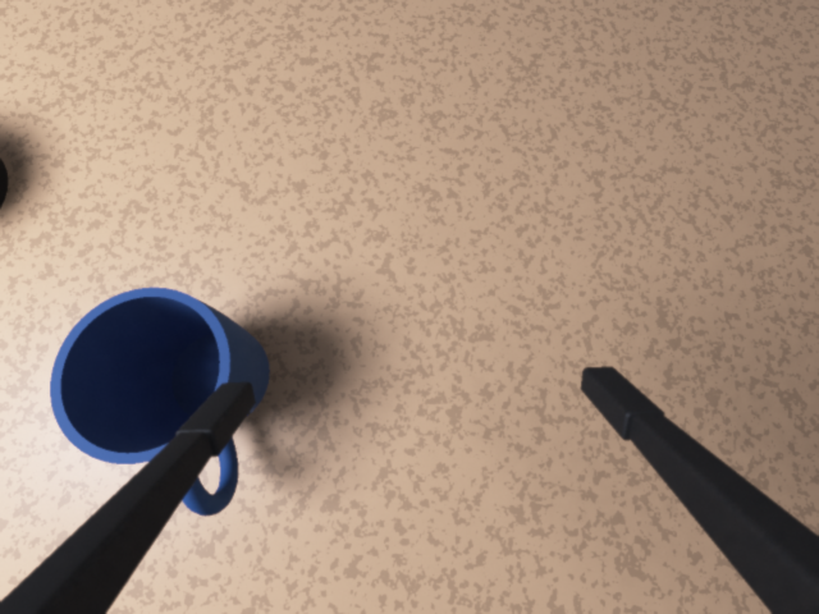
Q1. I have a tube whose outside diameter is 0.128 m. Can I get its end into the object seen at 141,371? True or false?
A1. false

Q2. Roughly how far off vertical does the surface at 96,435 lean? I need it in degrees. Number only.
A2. 2

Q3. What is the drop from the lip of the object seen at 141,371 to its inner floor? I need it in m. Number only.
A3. 0.073

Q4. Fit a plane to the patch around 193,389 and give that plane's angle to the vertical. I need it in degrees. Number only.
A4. 90

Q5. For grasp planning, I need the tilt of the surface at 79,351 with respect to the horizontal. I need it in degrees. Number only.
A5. 88

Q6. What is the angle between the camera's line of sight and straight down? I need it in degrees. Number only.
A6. 13

